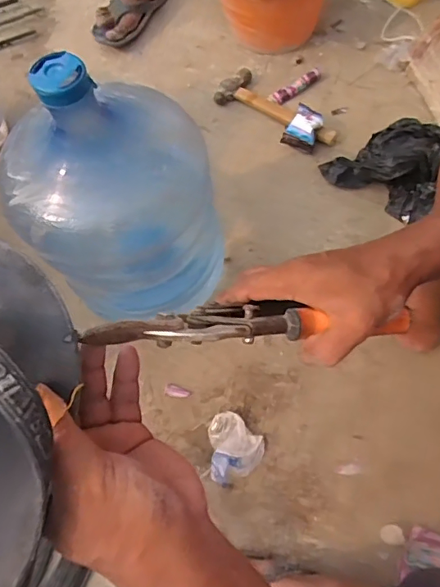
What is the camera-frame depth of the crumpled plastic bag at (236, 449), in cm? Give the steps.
Opposite edges: (229, 411), (229, 485)
True size across the line of sight ≈ 11.7 cm
Apparent size = 485 - 411 = 74 px
Focal length ≈ 490 px
Depth = focal length × true size / apparent size = 490 × 11.7 / 74 = 77.5 cm
